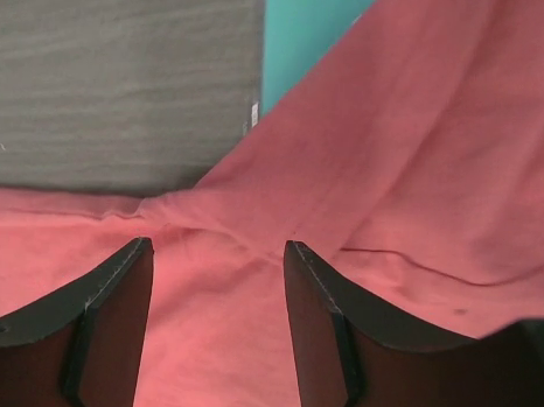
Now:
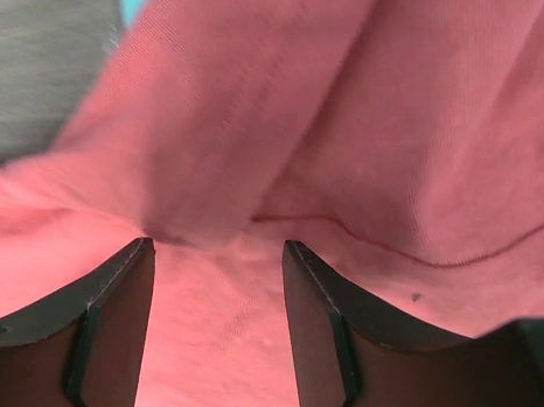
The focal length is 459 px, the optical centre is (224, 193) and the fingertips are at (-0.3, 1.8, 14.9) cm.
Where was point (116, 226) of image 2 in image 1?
[232, 247]
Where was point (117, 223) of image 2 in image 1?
[236, 244]
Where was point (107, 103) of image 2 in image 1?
[248, 156]
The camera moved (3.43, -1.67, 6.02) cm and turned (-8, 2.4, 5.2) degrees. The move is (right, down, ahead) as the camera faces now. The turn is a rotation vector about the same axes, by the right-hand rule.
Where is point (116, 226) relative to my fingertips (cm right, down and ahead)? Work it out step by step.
In image 1: (232, 247)
Lens distortion: small
Without the rotation = (232, 247) rotated by (8, -2.4, -5.2) degrees = (215, 183)
Shift in x = 215 - 116 = 99 px
Pixels from centre = 215 - 224 = -9 px
Depth = (focal length * move right - pixels from centre * move ahead) / shift = (459 * 3.43 - (-9) * 6.02) / 99 = (1574.37 - (-54.18)) / 99 = 1628.55 / 99 = 16.4 cm
Right of the camera = (x - centre x) * depth / focal length = (116 - 224) * 16.4 / 459 = -3.9 cm
Down from the camera = (y - centre y) * depth / focal length = (226 - 193) * 16.4 / 459 = 1.2 cm
From the fingertips = (right, down, depth) - fingertips = (-3.9, 1.2, 16.4) - (-0.3, 1.8, 14.9) = (-3.6, -0.6, 1.5) cm
If I closed now, would that point be between the fingertips? maybe
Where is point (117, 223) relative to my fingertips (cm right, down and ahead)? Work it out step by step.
In image 1: (236, 244)
Lens distortion: small
Without the rotation = (236, 244) rotated by (8, -2.4, -5.2) degrees = (218, 179)
Shift in x = 218 - 117 = 101 px
Pixels from centre = 218 - 224 = -6 px
Depth = (focal length * move right - pixels from centre * move ahead) / shift = (459 * 3.43 - (-6) * 6.02) / 101 = (1574.37 - (-36.12)) / 101 = 1610.49 / 101 = 15.9 cm
Right of the camera = (x - centre x) * depth / focal length = (117 - 224) * 15.9 / 459 = -3.7 cm
Down from the camera = (y - centre y) * depth / focal length = (223 - 193) * 15.9 / 459 = 1.0 cm
From the fingertips = (right, down, depth) - fingertips = (-3.7, 1.0, 15.9) - (-0.3, 1.8, 14.9) = (-3.4, -0.8, 1.0) cm
If I closed now, would that point be between the fingertips? maybe
